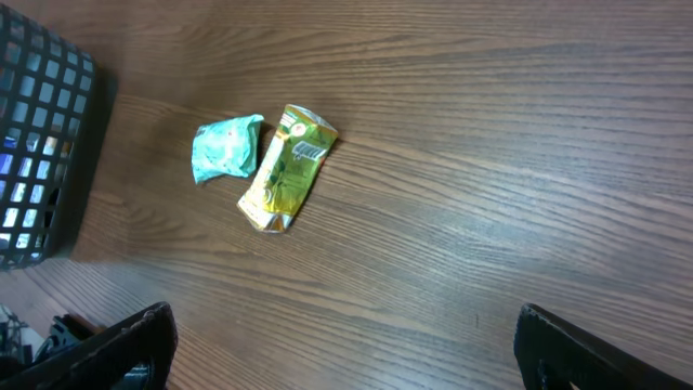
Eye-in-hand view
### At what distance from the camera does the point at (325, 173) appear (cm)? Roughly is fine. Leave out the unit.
40

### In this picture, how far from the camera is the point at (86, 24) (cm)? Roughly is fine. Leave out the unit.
67

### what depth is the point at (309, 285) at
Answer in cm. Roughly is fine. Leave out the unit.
39

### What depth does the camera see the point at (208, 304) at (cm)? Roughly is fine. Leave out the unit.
44

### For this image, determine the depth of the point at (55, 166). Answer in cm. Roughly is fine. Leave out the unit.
54

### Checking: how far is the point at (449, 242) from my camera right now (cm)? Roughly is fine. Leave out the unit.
33

